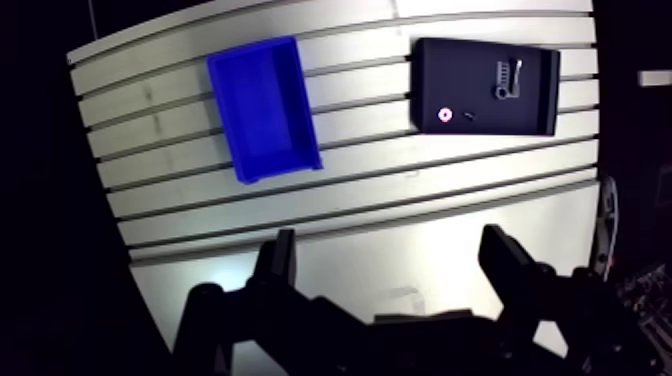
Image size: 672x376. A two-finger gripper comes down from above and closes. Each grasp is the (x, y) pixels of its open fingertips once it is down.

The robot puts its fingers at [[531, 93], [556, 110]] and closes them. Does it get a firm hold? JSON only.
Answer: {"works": true}

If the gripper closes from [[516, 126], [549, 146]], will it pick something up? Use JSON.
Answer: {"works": false, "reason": "slips"}

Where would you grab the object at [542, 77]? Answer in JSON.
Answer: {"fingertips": [[526, 103], [562, 85]]}

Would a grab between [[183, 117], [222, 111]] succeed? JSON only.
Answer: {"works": false, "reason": "finger_hits_object"}

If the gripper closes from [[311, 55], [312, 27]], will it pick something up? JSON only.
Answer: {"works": false, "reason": "slips"}

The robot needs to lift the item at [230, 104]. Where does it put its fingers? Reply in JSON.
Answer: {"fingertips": [[211, 118], [250, 114]]}

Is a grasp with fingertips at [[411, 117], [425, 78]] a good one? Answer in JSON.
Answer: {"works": false, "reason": "too_narrow"}

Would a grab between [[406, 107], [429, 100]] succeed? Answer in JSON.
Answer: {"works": true}

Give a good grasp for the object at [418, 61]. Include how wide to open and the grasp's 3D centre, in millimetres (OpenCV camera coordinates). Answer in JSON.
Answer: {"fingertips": [[406, 90], [431, 85]], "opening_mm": 35, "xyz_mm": [127, -135, 478]}

